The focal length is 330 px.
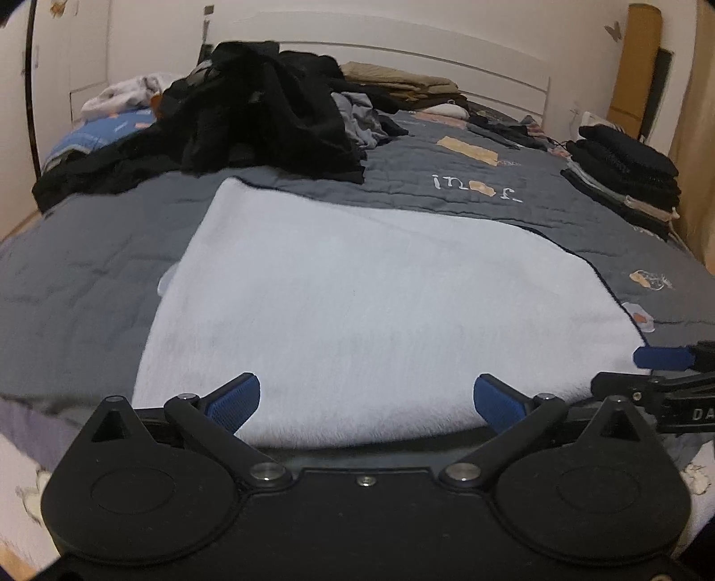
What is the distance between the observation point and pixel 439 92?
1379mm

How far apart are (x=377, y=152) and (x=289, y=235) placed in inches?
18.79

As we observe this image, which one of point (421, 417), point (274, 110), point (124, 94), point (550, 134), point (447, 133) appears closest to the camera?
point (421, 417)

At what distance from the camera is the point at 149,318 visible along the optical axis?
245 millimetres

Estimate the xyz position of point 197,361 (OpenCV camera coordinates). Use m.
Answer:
(-0.112, 0.044, 0.198)

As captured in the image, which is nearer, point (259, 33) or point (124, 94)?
point (124, 94)

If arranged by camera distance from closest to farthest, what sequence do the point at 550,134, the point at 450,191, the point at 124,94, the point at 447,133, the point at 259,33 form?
the point at 450,191 → the point at 124,94 → the point at 447,133 → the point at 259,33 → the point at 550,134

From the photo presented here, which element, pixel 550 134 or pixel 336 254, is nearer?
pixel 336 254

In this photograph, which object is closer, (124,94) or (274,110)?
(274,110)

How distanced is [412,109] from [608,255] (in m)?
1.195

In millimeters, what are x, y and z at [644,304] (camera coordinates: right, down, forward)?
(428, 15, 382)

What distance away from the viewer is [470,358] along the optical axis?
22.7cm

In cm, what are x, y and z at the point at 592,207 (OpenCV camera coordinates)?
(57.5, -22.1, 68.9)

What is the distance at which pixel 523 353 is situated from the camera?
23.4cm

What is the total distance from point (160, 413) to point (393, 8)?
1.999 meters

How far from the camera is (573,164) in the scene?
0.876 metres

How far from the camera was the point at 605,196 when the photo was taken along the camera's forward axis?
28.65 inches

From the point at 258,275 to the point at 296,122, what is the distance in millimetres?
312

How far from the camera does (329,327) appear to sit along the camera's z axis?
0.776 ft

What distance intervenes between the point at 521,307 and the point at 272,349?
0.209 metres

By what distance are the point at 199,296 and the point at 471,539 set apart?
0.805 ft

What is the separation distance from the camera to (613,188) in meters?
0.693

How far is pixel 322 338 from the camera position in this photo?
22.9 centimetres
